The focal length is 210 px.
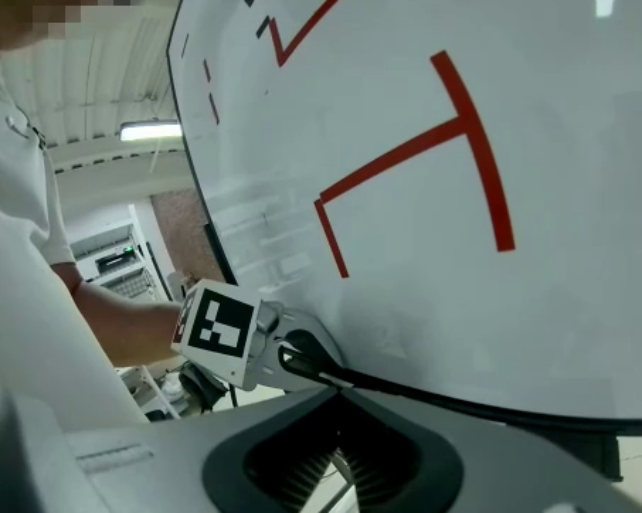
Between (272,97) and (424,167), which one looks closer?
(424,167)

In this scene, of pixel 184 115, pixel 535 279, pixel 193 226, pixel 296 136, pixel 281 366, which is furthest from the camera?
pixel 193 226

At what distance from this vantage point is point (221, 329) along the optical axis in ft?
0.580

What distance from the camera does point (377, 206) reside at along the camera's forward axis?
6.20 inches

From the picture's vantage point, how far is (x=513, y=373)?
107mm

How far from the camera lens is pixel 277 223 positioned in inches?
10.59

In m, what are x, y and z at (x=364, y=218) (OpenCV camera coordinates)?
(0.035, -0.031, 0.170)

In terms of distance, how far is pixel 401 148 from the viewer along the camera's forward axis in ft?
0.422

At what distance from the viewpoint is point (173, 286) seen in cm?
417.1

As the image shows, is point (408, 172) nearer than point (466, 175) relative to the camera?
No

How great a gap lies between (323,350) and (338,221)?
162 mm

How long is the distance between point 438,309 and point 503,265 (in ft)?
0.195

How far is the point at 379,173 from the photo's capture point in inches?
5.80

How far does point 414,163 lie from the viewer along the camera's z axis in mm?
126

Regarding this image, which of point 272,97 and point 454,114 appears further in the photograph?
point 272,97

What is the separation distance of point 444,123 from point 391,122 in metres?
0.035

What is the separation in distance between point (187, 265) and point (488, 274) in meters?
5.428

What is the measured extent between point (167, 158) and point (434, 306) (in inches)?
133.46

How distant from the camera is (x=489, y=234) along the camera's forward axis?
105mm

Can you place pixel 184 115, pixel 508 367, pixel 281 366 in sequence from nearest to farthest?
1. pixel 508 367
2. pixel 281 366
3. pixel 184 115

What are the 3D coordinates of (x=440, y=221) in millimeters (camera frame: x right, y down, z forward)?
(76, -24, 126)

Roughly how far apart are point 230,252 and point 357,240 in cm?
34.1

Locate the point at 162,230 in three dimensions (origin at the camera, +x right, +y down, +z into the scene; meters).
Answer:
(-3.765, -0.684, 4.561)
